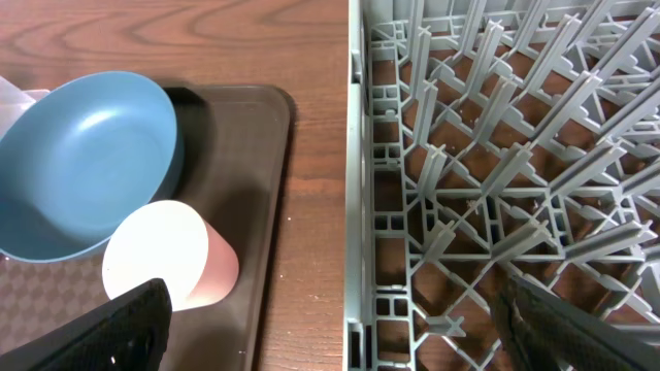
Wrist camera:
**Question:** What movement along the gripper's own three axes takes its tips to the grey plastic lattice rack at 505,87 in centimetres? Tell me briefly.
**Answer:** The move is 12.3cm right, 3.7cm up and 16.7cm forward.

**Question:** tool tip to the small white cylindrical cup at 166,246, distance please
Use centimetres. Tell me briefly.
**Answer:** Around 17.0cm to the small white cylindrical cup at 166,246.

